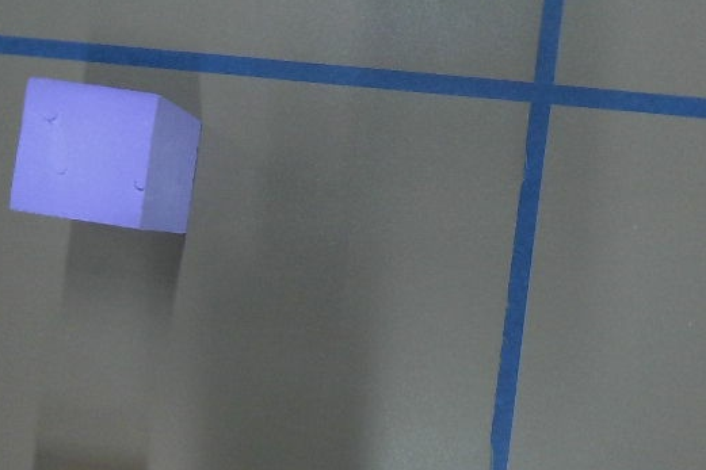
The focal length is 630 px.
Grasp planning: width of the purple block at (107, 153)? 8.1 cm.
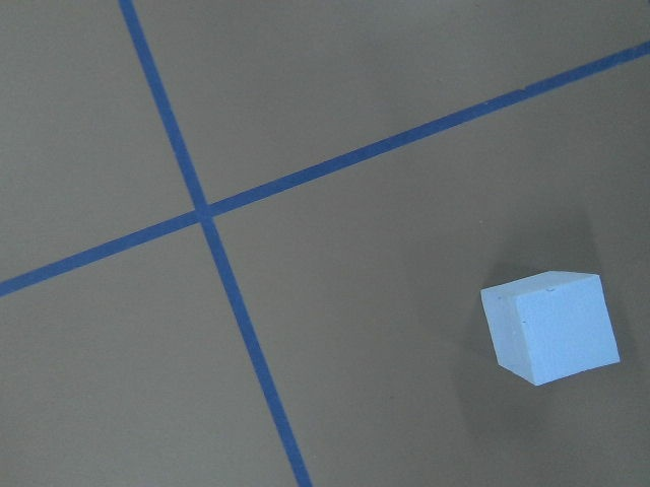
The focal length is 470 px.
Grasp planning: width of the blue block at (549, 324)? 8.3 cm.
